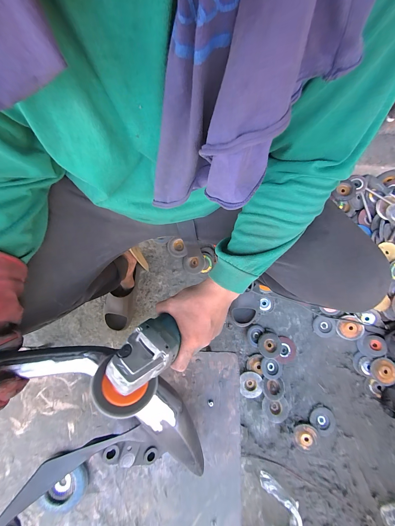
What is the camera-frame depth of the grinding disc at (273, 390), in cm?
78.4
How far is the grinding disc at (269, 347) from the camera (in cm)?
82.1
